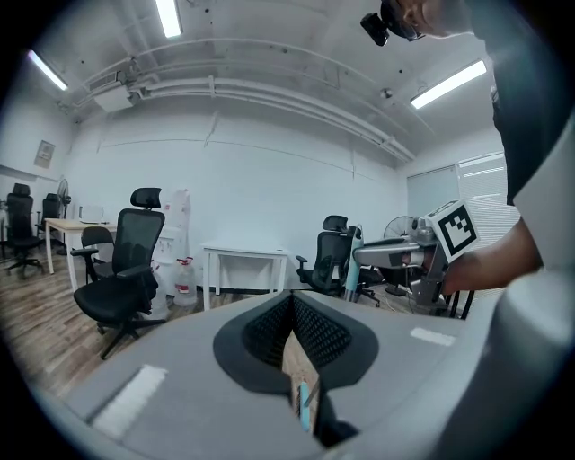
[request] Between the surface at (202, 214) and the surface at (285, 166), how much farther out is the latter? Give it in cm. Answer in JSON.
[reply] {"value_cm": 25}
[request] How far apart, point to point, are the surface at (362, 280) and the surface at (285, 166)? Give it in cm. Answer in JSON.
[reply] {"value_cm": 192}
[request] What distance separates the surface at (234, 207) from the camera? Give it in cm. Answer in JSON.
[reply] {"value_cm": 167}
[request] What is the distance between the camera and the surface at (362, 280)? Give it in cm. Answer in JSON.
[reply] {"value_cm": 166}
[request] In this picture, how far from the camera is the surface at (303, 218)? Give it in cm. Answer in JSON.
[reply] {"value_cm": 189}
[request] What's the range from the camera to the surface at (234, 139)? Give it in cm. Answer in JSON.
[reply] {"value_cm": 164}
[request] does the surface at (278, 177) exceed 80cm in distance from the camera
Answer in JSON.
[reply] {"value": true}
